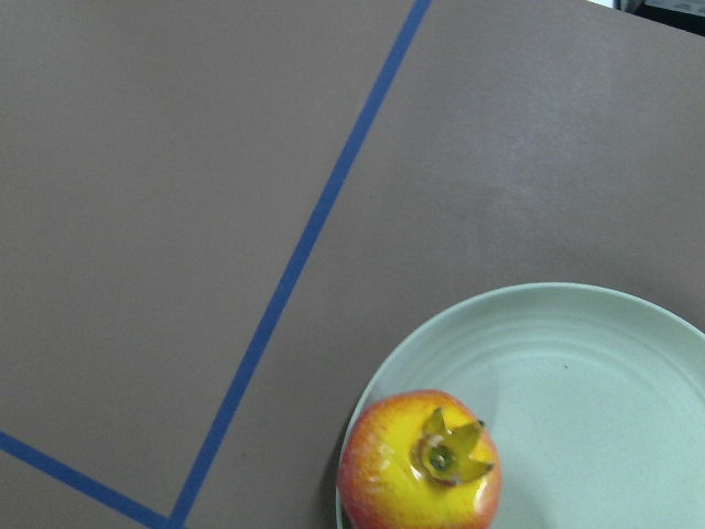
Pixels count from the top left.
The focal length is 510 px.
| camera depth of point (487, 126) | 344 mm |
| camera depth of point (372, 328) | 328 mm |
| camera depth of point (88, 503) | 328 mm |
